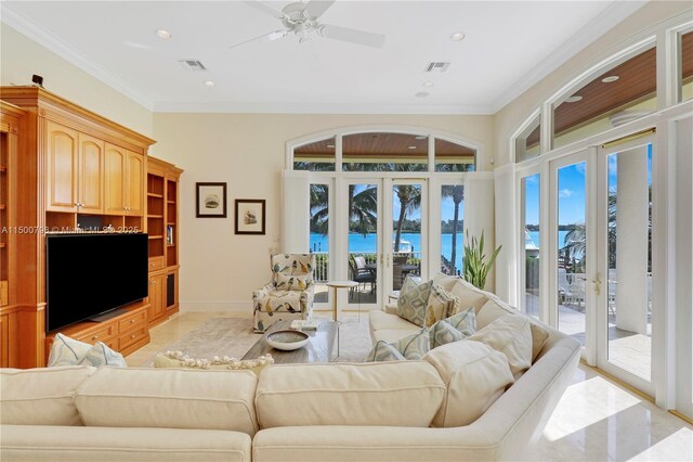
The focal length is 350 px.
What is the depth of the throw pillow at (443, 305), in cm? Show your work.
Opposite edges: (434, 284), (433, 324)
True size ≈ 32.8 cm
Apparent size = √((434 - 433)² + (324 - 284)²) = 40 px
Depth = focal length × true size / apparent size = 350 × 32.8 / 40 = 287.0 cm
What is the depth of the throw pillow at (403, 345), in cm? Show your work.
Opposite edges: (368, 357), (430, 341)
True size ≈ 28.6 cm
Apparent size = √((430 - 368)² + (357 - 341)²) = 64 px
Depth = focal length × true size / apparent size = 350 × 28.6 / 64 = 156.4 cm
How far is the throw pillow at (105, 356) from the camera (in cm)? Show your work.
Opposite edges: (78, 363), (126, 364)
True size ≈ 19.4 cm
Apparent size = √((126 - 78)² + (364 - 363)²) = 48 px
Depth = focal length × true size / apparent size = 350 × 19.4 / 48 = 141.5 cm
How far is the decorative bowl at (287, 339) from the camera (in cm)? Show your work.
Opposite edges: (265, 340), (309, 340)
True size ≈ 34.7 cm
Apparent size = 309 - 265 = 44 px
Depth = focal length × true size / apparent size = 350 × 34.7 / 44 = 276.0 cm
